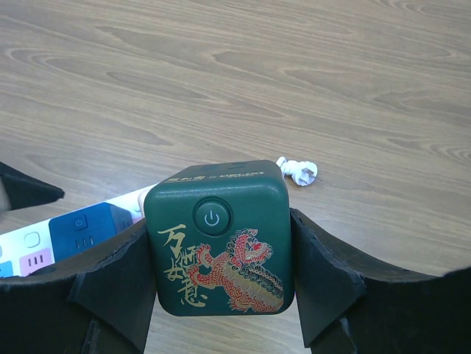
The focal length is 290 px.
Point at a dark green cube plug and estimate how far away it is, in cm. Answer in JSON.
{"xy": [218, 217], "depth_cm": 10.7}
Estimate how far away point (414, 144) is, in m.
0.392
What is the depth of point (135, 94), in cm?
41.0
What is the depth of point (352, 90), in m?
0.415
